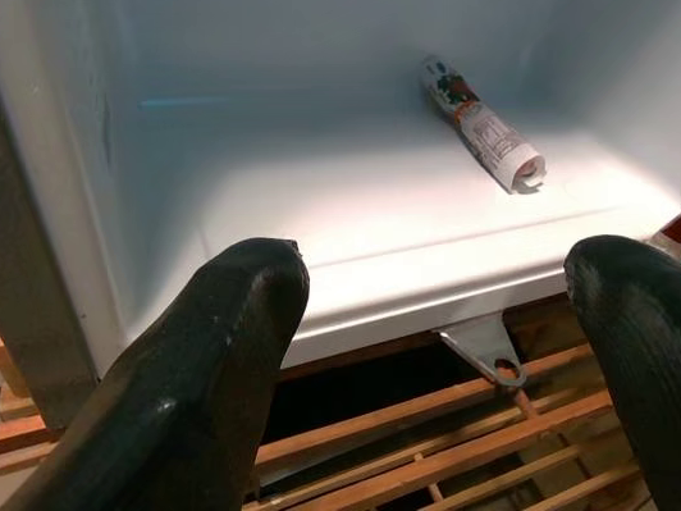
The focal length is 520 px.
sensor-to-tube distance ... 36 centimetres
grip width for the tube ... 3 centimetres
